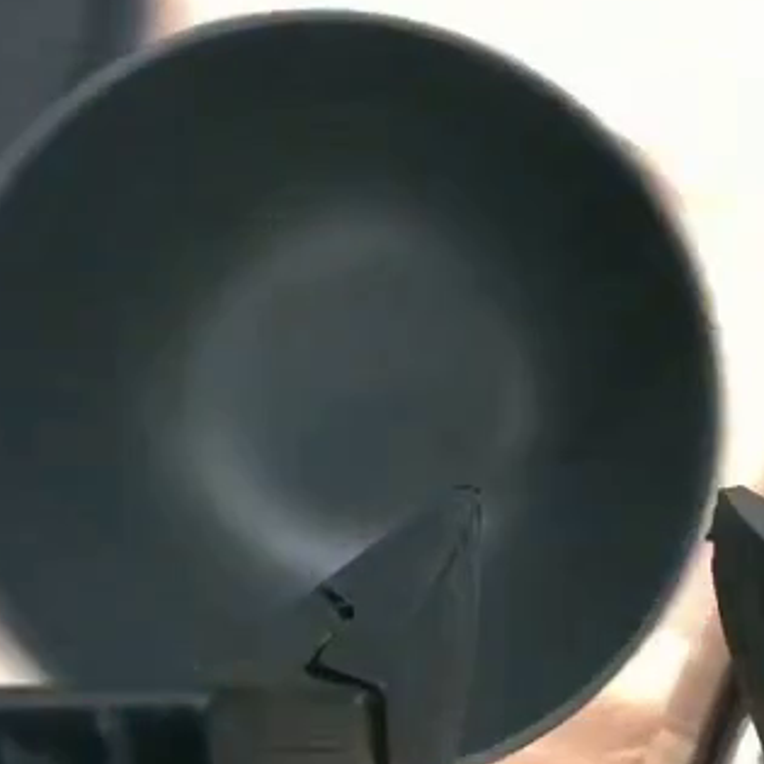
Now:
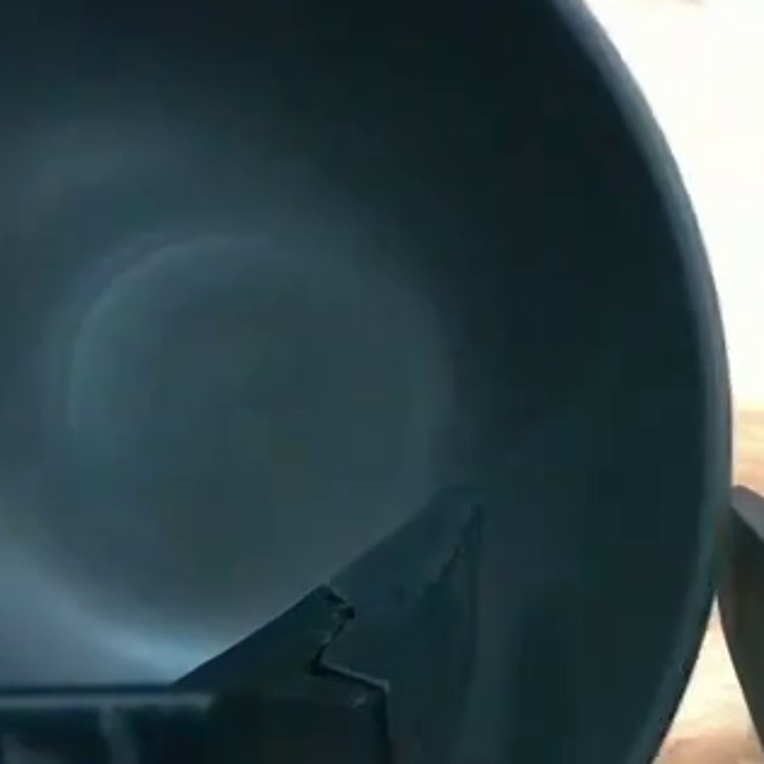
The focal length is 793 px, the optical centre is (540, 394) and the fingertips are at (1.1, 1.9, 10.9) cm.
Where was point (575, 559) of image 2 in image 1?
[593, 545]
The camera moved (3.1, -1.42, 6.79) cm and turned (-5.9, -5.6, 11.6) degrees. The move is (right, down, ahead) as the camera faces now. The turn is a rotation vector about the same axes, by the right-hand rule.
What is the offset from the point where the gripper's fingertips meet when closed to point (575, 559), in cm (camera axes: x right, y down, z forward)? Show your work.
In image 1: (593, 545)
Lens distortion: small
Corrected for the turn = (593, 545) rotated by (5.9, 5.6, -11.6) degrees = (691, 442)
Disparity in y = 442 − 559 = -117 px
Pixels from centre = 442 − 394 = 48 px
Depth = (focal length × move down − pixels from centre × move ahead) ÷ disparity = (793 × (-1.42) − 48 × 6.79) ÷ (-117) = (-1126.06 − 325.92) ÷ (-117) = -1451.98 ÷ (-117) = 12.4 cm
Right of the camera = (x − centre x) × depth ÷ focal length = (575 − 540) × 12.4 ÷ 793 = 0.5 cm
Down from the camera = (y − centre y) × depth ÷ focal length = (559 − 394) × 12.4 ÷ 793 = 2.6 cm
From the fingertips = (right, down, depth) − fingertips = (0.5, 2.6, 12.4) − (1.1, 1.9, 10.9) = (-0.6, 0.7, 1.5) cm
Between the fingers? maybe
